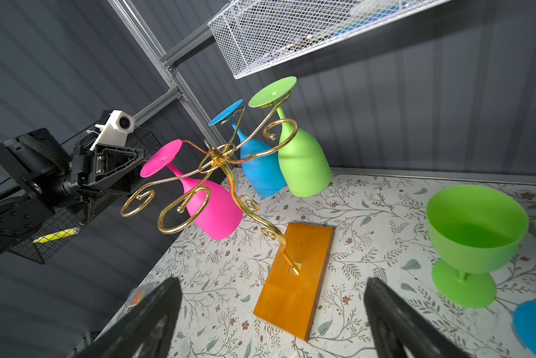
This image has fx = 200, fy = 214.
To withdraw sideways from the green cup seen at (477, 220), should the gripper move to the left or to the right?
left
Moving the blue cup seen at (263, 172) horizontally to reach the green cup seen at (477, 220): right or left?
right
